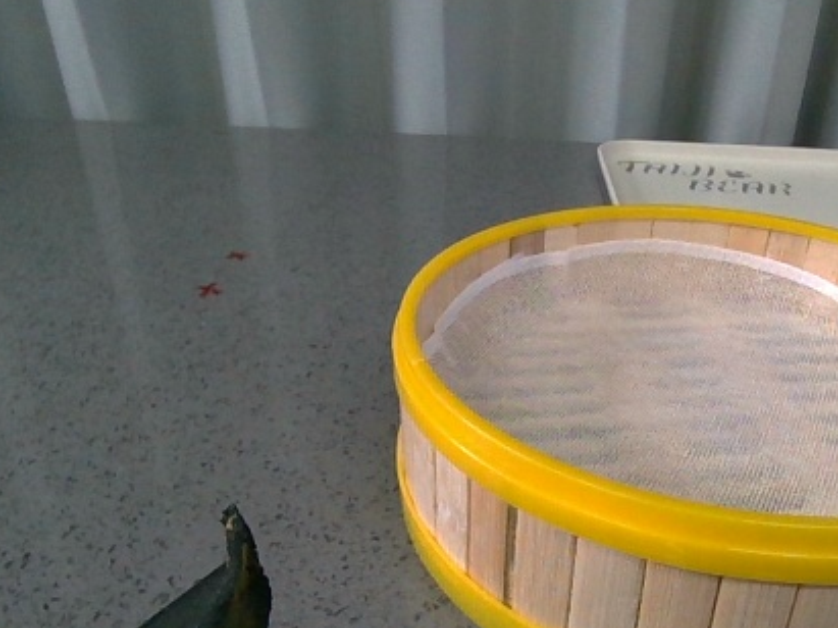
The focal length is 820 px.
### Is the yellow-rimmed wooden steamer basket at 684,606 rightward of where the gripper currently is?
yep

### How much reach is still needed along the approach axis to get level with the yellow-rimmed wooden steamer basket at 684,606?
approximately 65 millimeters

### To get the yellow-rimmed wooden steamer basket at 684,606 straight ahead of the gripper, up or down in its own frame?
down

